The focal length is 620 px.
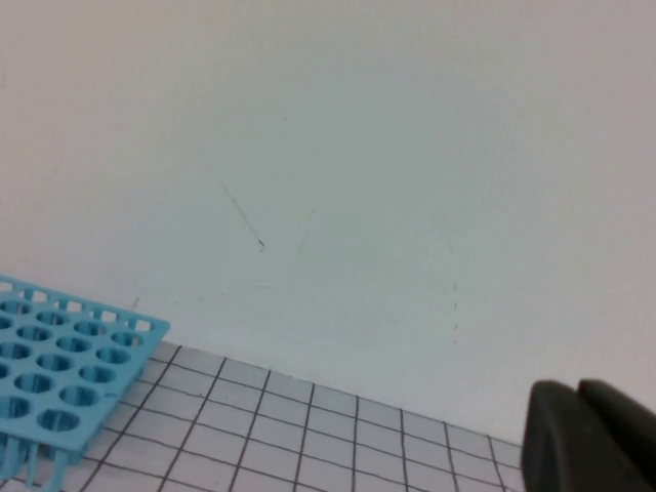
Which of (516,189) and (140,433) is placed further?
(516,189)

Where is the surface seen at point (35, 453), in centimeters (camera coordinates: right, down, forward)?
(-18.7, 13.2, 41.1)

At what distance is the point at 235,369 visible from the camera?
2.130 feet

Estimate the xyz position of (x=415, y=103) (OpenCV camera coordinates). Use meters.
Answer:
(0.089, -0.139, 0.574)

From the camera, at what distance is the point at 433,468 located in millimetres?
582

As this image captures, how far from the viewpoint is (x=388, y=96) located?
1.882ft

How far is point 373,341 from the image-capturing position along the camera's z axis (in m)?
0.650

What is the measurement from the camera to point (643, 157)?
0.578 meters

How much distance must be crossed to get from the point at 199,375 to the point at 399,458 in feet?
0.688

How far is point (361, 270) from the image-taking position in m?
0.627

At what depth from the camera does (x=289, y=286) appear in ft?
2.092

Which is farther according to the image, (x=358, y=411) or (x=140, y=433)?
(x=358, y=411)

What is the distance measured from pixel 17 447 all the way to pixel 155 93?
13.08 inches

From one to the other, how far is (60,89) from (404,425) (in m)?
0.472

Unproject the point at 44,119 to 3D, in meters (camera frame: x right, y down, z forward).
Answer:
(-0.264, -0.129, 0.601)

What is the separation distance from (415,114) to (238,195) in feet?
0.615

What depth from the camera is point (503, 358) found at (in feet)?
2.122

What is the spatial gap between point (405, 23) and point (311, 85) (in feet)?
0.327

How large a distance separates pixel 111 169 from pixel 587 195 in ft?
1.508

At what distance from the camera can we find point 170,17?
1.856ft
